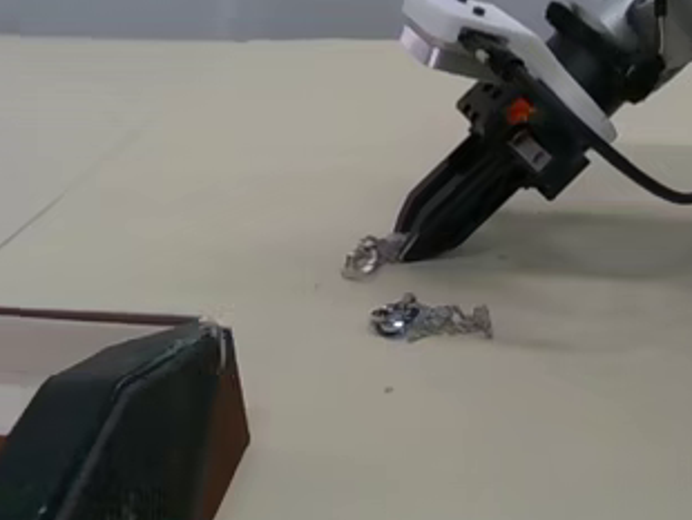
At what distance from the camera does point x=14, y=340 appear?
Approximately 32.5 cm

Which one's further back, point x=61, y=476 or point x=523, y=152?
Point x=523, y=152

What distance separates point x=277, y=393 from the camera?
Approximately 35.9 cm

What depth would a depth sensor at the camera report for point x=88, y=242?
Approximately 48.8 cm

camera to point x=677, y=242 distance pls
Approximately 42.6 cm

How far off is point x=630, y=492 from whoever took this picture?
Approximately 29.2 cm

